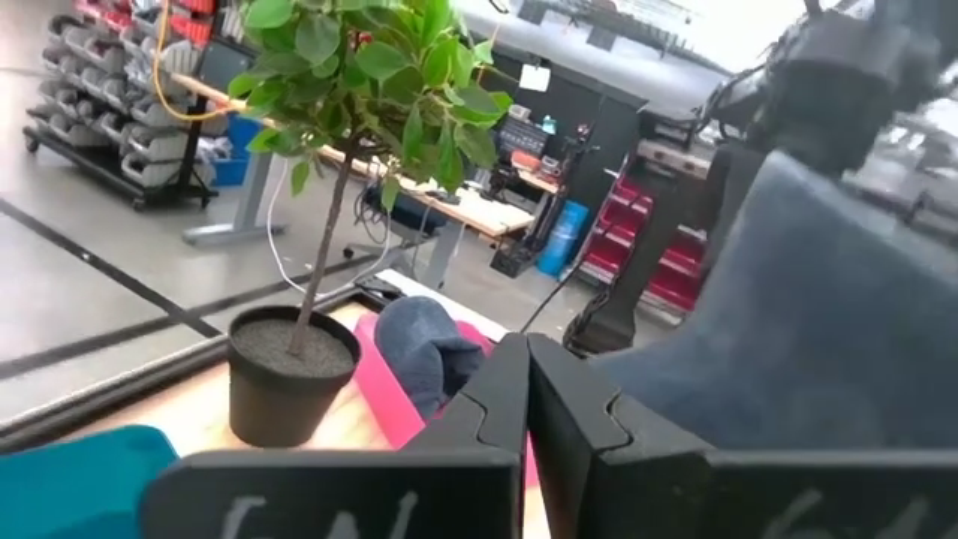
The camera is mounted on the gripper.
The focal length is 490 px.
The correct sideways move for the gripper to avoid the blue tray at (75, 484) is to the right.
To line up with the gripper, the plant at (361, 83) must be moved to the right in this image.
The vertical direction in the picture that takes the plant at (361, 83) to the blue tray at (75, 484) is down.
